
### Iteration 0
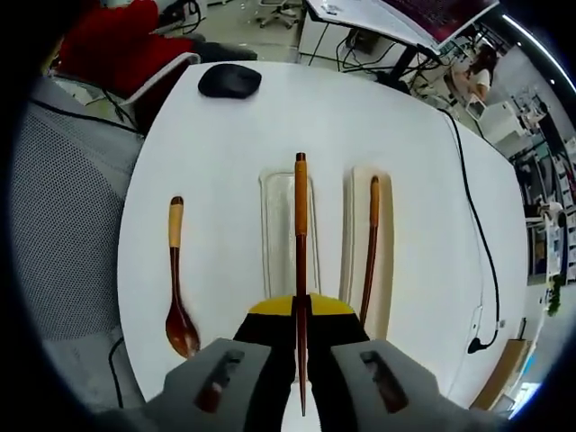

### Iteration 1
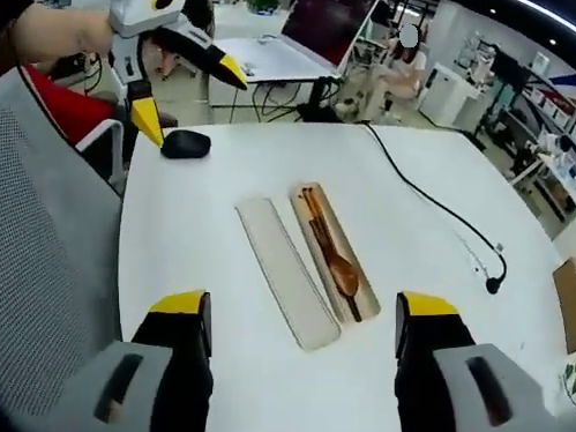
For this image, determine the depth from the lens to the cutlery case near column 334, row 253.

Around 13.1 inches

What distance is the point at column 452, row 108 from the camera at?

Around 104.3 inches

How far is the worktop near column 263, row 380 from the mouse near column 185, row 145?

Around 15.3 inches

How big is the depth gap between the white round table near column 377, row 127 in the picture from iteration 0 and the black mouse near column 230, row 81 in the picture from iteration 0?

Around 1.7 inches

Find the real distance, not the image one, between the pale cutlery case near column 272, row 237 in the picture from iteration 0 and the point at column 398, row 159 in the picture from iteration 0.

Around 8.1 inches

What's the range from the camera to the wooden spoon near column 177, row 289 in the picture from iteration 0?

Around 6.1 inches

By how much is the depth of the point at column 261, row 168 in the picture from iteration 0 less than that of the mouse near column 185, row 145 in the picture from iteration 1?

7.7 inches

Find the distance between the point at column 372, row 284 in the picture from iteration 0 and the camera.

Around 7.3 inches

